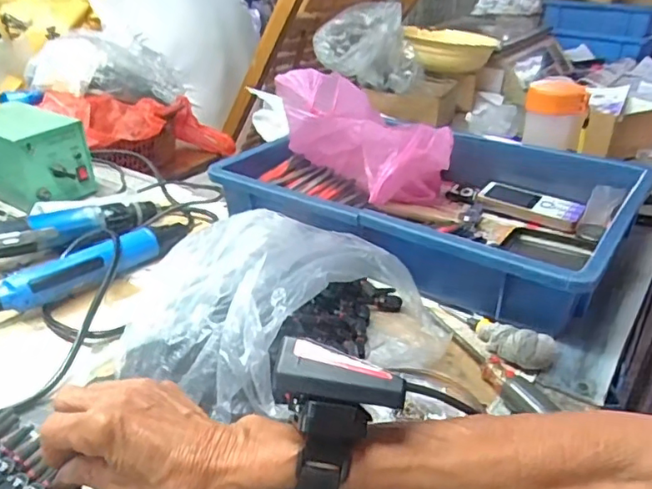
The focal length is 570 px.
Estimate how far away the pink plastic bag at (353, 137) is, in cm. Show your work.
Opposite edges: (274, 80), (449, 167)
True span ≈ 22.6 cm
Apparent span = sqrt((449 - 274)^2 + (167 - 80)^2) = 195 px
Depth = focal length * true span / apparent span = 570 * 22.6 / 195 = 66.1 cm
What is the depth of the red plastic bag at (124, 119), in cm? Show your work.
Opposite edges: (39, 104), (234, 152)
True span ≈ 36.6 cm
Apparent span = sqrt((234 - 39)^2 + (152 - 104)^2) = 201 px
Depth = focal length * true span / apparent span = 570 * 36.6 / 201 = 103.8 cm
